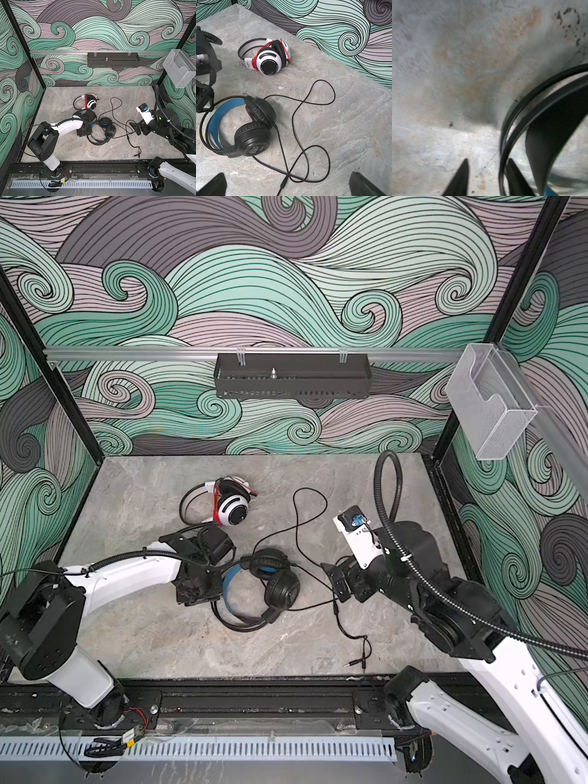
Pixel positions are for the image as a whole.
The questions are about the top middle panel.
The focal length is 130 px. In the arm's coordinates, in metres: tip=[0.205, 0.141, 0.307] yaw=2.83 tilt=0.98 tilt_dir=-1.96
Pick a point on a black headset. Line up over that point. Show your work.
Black headset: at (253, 133)
Where the gripper would land: (274, 182)
Offset right in the picture ~ -0.058 m
Offset up in the picture ~ 0.097 m
Picture right, in the arm's axes = (cos(yaw), sin(yaw)) = (cos(2.83), sin(2.83)) = (-0.952, 0.307)
Picture up, in the arm's axes = (-sin(yaw), cos(yaw)) = (-0.307, -0.952)
Move = offset right * picture right + offset up * picture up = -0.058 * (-0.952, 0.307) + 0.097 * (-0.307, -0.952) = (0.025, -0.110) m
Goal = tip + move = (0.205, 0.141) + (0.025, -0.110) = (0.230, 0.031) m
Length of the move = sqrt(0.025**2 + (-0.110)**2) = 0.113 m
Lined up already (within 0.02 m)? 0.113 >= 0.02, so no
